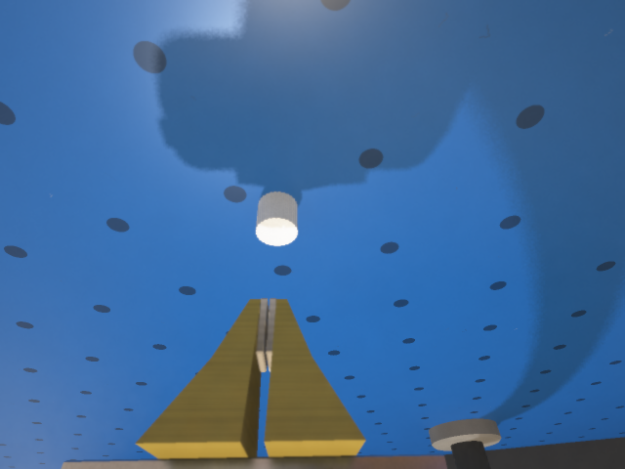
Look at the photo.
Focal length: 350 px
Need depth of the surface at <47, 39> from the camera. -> 102 mm.
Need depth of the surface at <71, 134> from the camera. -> 125 mm.
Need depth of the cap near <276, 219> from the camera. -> 139 mm.
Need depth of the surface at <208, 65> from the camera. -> 110 mm.
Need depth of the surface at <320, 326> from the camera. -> 243 mm.
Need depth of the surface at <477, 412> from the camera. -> 427 mm.
